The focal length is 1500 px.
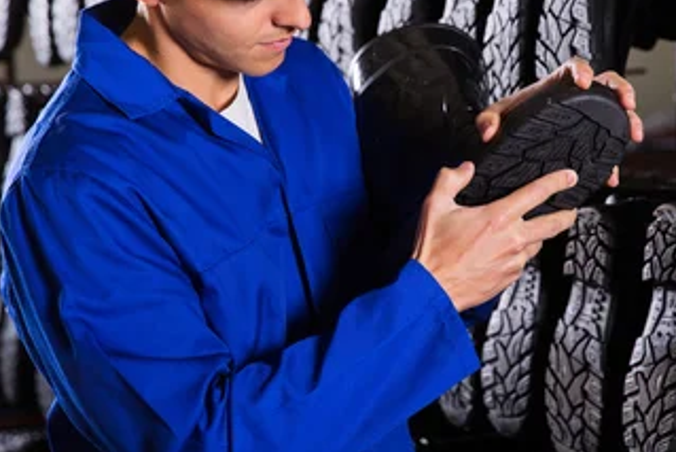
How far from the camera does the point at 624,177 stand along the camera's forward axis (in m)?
2.48

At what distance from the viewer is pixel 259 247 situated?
1595 millimetres

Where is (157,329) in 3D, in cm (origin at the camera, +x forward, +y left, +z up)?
(142, 17, -10)

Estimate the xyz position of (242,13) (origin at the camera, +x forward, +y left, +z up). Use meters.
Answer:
(1.50, 0.10, 0.21)

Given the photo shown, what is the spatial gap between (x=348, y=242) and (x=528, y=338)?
708mm

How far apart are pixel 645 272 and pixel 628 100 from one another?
1.93 feet

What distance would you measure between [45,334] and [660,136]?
2.55m

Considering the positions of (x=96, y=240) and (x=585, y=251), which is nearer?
(x=96, y=240)

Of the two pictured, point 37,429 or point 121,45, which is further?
point 37,429

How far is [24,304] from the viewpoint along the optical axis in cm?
152

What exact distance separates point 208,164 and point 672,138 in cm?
241

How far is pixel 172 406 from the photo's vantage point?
4.63 ft

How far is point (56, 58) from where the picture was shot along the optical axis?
392cm

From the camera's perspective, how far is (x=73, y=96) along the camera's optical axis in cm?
157

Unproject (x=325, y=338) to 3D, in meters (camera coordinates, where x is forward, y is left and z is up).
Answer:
(1.46, 0.01, -0.11)

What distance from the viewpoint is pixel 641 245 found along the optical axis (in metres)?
2.19

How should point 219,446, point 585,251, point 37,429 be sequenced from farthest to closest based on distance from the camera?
point 37,429 > point 585,251 > point 219,446

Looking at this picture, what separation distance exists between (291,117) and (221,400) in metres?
0.40

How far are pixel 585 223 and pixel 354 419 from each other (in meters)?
0.86

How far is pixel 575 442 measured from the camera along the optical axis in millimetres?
2267

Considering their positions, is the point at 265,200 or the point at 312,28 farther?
the point at 312,28

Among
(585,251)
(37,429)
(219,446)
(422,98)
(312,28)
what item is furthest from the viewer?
(37,429)

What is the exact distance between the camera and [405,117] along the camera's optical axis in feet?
5.76
